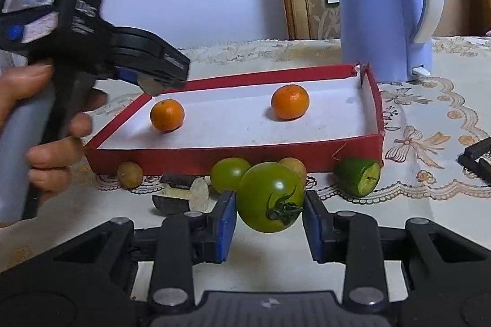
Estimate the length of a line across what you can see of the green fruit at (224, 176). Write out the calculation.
Real span ≈ 3.3 cm
Opposite edges: (216, 191), (237, 157)
Span in the image = √((237 - 216)² + (191 - 157)²) = 40 px
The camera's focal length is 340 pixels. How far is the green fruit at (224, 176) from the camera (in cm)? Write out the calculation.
Depth = focal length × real span / span in the image = 340 × 3.3 / 40 = 28.1 cm
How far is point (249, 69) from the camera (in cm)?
60.6
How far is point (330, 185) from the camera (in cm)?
27.8
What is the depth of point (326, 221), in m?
0.102
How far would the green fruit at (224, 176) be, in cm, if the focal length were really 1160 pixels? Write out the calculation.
Depth = focal length × real span / span in the image = 1160 × 3.3 / 40 = 95.7 cm
